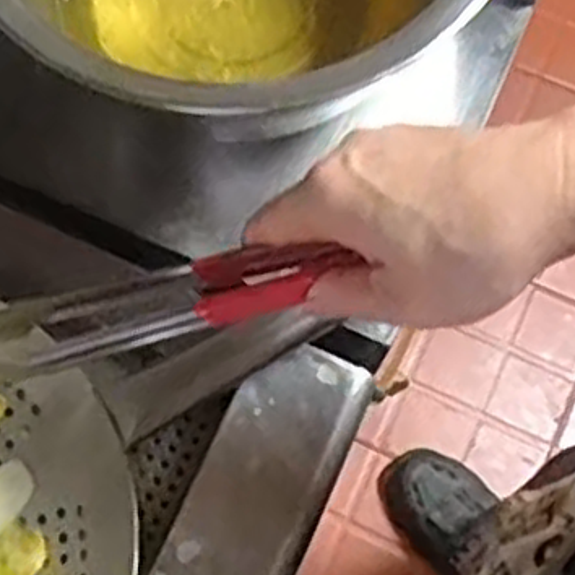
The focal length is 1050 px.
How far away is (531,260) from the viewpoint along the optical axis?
1.254 ft

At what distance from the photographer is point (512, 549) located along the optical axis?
1.333ft

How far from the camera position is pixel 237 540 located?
57.4 cm

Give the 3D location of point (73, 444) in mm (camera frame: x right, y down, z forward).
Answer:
(-118, 86, 578)

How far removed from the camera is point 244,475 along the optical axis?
1.910 ft

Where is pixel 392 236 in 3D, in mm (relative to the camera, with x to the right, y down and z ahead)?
(38, -19, 393)

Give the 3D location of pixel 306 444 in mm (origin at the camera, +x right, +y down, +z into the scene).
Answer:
(10, 86, 590)

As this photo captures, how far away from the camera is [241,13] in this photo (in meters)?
0.63

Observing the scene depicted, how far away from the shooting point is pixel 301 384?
59.3cm

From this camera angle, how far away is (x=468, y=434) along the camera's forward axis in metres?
1.37

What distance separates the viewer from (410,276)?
39.8 cm

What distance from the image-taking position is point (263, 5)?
0.63 meters

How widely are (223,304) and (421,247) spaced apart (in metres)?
0.11

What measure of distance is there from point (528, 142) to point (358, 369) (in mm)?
243

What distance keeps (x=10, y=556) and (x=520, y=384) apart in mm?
940
